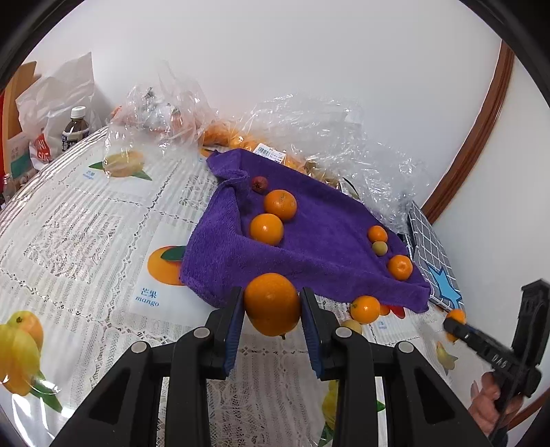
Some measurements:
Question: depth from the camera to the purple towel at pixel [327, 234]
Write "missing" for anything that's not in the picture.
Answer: I'd estimate 0.301 meters.

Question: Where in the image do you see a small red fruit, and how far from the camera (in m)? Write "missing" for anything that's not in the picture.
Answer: [259, 184], 0.283 meters

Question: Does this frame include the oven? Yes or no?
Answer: no

